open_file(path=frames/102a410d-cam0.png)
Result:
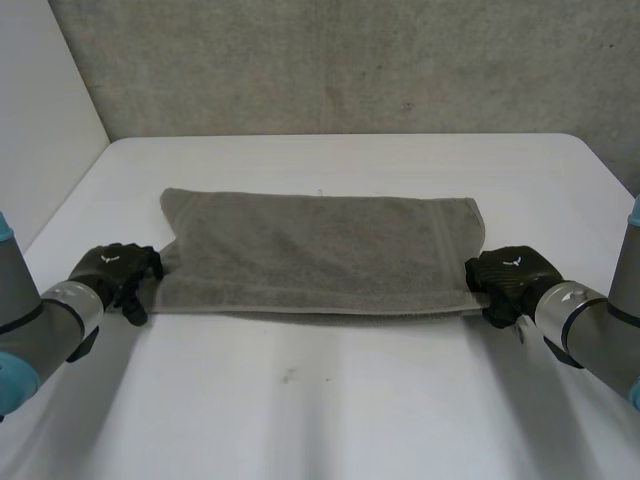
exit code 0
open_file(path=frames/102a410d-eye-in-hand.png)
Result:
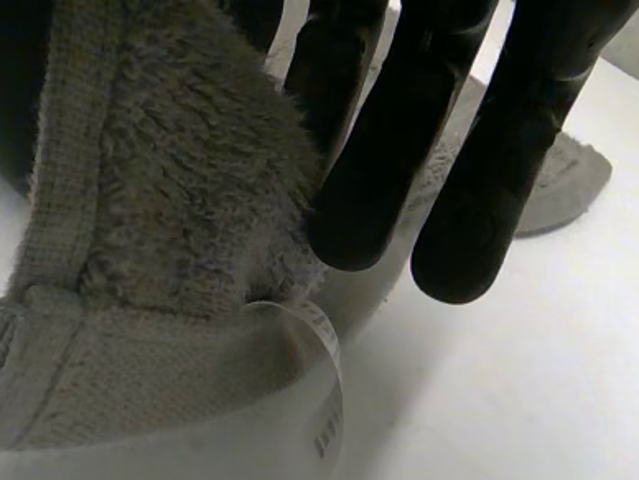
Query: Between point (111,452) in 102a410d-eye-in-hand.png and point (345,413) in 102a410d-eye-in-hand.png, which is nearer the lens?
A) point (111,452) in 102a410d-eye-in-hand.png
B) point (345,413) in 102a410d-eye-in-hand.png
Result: A
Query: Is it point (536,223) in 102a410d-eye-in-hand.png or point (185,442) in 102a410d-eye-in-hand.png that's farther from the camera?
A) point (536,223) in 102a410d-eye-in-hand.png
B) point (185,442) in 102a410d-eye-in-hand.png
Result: A
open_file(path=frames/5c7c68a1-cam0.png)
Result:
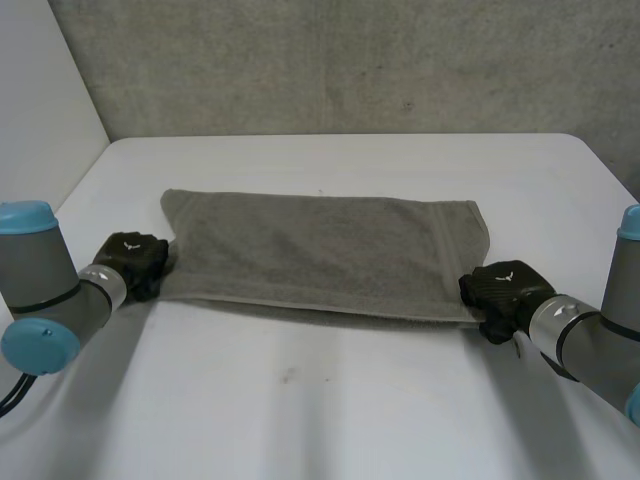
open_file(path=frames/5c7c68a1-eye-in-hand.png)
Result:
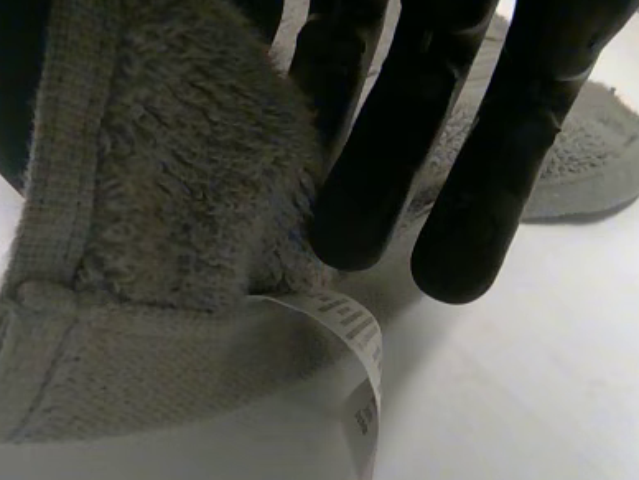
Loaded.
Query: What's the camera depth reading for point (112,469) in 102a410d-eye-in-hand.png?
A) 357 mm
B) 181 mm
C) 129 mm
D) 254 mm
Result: C
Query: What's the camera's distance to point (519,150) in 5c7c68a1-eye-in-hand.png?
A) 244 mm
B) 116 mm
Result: B
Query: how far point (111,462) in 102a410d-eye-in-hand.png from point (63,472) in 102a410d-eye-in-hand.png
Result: 10 mm
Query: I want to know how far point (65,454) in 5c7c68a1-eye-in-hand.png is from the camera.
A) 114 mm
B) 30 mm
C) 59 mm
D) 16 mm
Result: A
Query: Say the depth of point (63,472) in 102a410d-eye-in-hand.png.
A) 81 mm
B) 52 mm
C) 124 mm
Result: C
